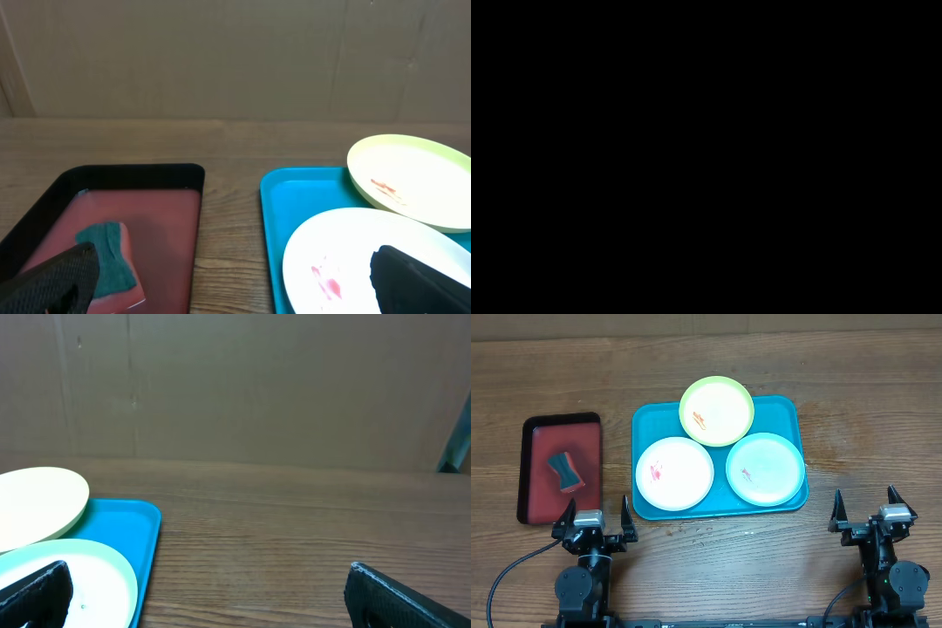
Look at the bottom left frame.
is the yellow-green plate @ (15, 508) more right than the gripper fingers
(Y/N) N.
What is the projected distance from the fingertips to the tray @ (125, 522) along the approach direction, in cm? About 28.1 centimetres.
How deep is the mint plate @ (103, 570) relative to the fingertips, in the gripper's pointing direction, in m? About 0.176 metres.
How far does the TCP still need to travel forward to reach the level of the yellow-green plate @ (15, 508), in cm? About 29.5 centimetres.
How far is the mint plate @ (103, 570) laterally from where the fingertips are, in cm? 11.8 centimetres to the left.
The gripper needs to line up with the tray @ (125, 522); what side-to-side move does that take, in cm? 12.1 centimetres to the left.
